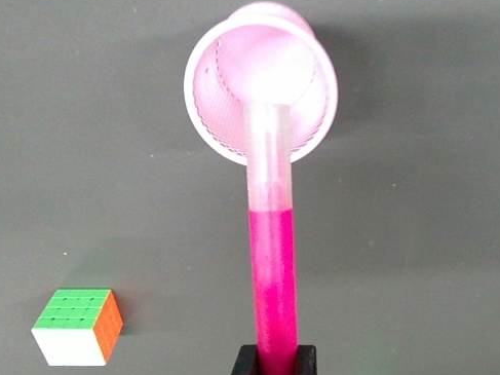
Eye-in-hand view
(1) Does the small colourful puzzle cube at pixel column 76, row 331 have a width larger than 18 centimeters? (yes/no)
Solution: No
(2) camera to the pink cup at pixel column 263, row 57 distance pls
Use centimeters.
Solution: 30.9 centimeters
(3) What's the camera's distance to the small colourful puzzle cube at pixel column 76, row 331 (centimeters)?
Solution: 40.2 centimeters
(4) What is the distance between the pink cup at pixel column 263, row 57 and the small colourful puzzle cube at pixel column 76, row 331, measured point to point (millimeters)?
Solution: 323 millimeters
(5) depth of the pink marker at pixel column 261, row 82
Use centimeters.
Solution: 32.2 centimeters
